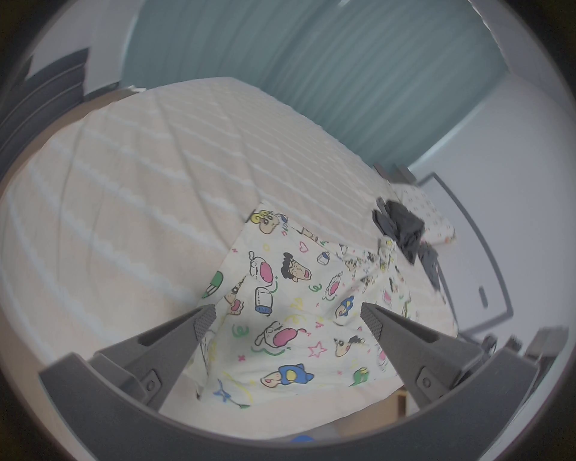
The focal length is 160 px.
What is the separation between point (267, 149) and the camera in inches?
16.47

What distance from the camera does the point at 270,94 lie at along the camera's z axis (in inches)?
41.21

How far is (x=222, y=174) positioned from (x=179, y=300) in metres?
0.227

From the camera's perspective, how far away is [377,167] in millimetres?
1562

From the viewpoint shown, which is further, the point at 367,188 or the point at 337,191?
the point at 367,188

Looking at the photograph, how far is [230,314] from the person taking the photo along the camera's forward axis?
160mm

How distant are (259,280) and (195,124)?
40.4 centimetres

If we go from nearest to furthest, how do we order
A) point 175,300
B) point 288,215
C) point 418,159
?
point 175,300 < point 288,215 < point 418,159

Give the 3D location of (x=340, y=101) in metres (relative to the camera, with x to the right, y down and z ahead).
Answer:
(0.458, -1.114, 1.068)

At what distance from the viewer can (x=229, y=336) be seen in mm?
143

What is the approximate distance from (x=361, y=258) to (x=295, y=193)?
9.03 inches

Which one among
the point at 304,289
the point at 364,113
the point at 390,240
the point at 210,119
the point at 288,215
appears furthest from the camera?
the point at 364,113

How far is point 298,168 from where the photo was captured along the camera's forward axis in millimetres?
452

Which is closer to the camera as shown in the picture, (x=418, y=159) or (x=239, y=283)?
(x=239, y=283)

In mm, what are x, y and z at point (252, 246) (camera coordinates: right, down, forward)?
(-50, 23, 219)

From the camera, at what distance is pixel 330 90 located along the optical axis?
3.268ft

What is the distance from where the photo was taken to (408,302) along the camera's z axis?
1.176 ft

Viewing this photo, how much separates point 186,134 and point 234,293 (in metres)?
0.351

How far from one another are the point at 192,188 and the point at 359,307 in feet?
1.174

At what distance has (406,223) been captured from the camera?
557 mm

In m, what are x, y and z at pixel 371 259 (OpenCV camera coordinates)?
(0.230, 0.079, 0.388)

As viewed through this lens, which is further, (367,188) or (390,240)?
(367,188)

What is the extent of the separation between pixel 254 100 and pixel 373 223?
31.77 inches
